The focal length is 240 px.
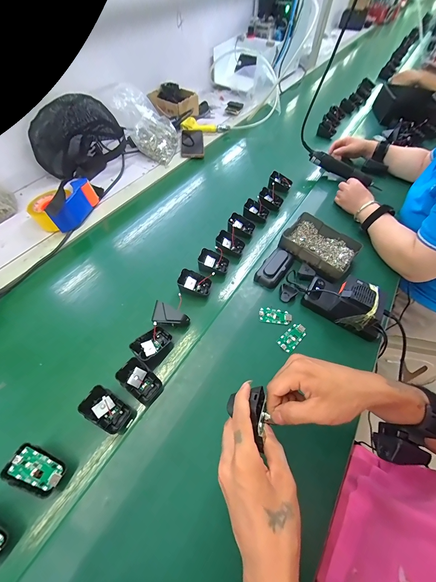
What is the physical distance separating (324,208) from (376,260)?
9.35 inches

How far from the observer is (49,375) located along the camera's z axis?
0.57 m

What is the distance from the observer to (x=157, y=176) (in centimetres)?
76.5

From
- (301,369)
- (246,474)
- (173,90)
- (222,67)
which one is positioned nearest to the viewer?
(246,474)

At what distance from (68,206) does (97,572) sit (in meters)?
0.64

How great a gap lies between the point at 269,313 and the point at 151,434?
0.968ft

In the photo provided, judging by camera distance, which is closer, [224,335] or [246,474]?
[246,474]

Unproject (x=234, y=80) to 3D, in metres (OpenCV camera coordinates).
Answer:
(0.078, -0.976, 1.123)

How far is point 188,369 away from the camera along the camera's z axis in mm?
422

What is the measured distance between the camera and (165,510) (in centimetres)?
34.7

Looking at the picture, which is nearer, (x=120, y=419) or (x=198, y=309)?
(x=120, y=419)

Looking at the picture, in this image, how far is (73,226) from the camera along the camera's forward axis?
593 millimetres

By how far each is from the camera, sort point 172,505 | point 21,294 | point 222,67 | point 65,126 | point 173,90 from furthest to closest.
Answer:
point 222,67 > point 173,90 > point 65,126 > point 21,294 > point 172,505

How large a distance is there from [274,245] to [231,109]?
76.1cm

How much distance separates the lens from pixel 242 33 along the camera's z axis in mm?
1134

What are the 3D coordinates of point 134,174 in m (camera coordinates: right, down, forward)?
(-0.257, -0.357, 0.747)

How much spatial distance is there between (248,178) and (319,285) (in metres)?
0.45

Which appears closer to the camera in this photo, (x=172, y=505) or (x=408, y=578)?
(x=408, y=578)

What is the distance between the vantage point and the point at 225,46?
1111mm

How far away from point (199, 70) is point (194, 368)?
1272mm

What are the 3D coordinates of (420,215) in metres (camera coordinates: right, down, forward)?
(0.477, -0.178, 0.570)

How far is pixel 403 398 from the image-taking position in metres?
0.27

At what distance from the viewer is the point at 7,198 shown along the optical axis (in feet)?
2.05
